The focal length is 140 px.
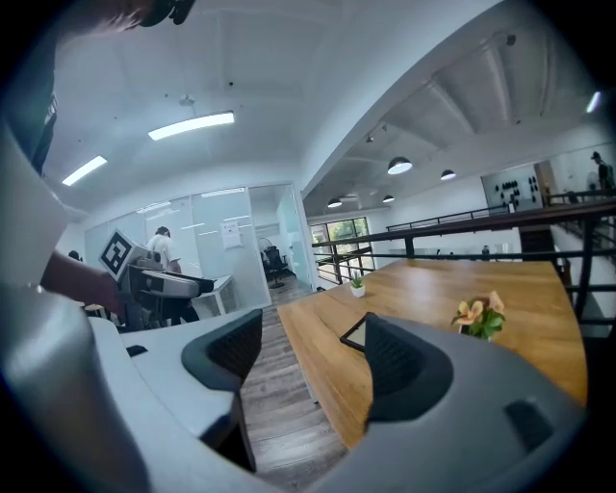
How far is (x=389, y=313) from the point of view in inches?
17.49

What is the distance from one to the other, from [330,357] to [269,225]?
4380mm

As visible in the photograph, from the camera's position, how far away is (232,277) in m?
2.365

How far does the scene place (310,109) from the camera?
6.317 feet

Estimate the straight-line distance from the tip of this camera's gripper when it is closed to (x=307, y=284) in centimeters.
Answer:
310.5

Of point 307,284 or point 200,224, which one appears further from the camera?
point 307,284

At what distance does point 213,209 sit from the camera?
2.291 m

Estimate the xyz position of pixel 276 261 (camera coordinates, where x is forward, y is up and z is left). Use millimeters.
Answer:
(4408, -581, 1027)

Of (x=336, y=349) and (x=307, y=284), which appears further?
(x=307, y=284)

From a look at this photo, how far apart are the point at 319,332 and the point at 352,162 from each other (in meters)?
4.797

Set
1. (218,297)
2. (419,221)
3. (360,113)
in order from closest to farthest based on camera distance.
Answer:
(360,113) → (218,297) → (419,221)

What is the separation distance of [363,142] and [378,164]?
1.400 m

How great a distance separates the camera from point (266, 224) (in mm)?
4386

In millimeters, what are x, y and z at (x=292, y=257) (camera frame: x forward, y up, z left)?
(3836, -397, 475)

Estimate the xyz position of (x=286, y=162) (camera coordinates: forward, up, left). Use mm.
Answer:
(2773, 1671, 489)

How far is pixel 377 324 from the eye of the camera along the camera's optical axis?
2.80 inches

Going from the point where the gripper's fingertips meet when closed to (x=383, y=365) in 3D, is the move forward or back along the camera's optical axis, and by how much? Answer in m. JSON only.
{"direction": "back", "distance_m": 0.043}

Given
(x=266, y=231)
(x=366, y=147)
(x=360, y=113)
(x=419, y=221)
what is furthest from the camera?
(x=419, y=221)

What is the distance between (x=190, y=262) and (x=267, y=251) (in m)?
2.362

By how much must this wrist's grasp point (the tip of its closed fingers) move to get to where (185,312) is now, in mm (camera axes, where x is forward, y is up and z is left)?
(83, -67, 207)

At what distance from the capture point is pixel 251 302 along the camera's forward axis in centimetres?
246.2

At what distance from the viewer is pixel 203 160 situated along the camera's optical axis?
2.138 meters

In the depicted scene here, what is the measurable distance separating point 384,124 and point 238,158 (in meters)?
3.188

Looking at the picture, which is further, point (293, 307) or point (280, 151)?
point (280, 151)

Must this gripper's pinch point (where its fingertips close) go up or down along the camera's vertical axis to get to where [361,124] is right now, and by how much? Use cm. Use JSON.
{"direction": "up", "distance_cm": 128.1}

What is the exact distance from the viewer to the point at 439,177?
3726 millimetres

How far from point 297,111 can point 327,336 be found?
10.221ft
